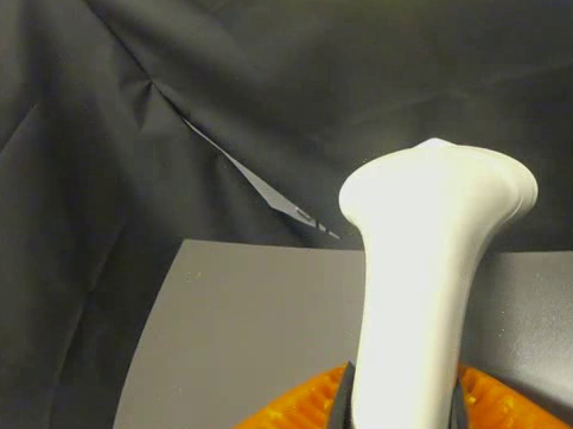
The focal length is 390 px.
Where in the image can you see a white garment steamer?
(419,294)

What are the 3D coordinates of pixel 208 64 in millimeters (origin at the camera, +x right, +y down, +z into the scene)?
(-175, -339, 729)

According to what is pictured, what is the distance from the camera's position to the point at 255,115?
0.80 metres

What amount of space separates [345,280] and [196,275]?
0.21m

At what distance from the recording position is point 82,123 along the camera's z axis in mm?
746

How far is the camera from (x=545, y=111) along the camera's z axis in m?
0.45

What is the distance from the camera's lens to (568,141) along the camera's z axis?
1.497ft

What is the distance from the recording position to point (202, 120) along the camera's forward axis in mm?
845

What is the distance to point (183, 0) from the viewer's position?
2.025 ft

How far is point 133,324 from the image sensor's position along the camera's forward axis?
85.1 centimetres

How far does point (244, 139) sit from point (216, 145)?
0.09m

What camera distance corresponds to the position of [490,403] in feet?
0.31

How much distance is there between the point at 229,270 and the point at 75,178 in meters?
0.58

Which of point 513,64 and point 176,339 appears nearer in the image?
point 176,339

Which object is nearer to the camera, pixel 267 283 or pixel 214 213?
pixel 267 283

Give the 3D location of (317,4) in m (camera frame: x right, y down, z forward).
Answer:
(0.027, -0.380, 0.534)

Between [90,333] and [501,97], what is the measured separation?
3.196 feet

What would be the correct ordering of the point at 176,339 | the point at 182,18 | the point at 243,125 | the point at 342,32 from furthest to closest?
the point at 243,125 > the point at 182,18 > the point at 342,32 > the point at 176,339
